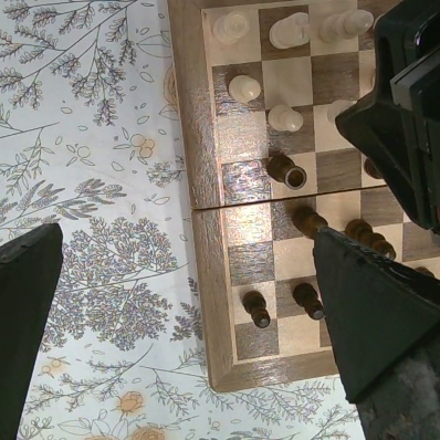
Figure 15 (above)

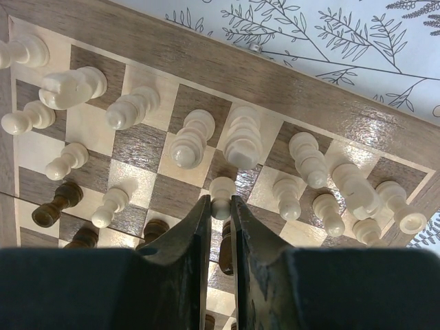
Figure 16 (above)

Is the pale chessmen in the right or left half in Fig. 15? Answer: Right.
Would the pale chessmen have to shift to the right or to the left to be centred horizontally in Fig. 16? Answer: Right.
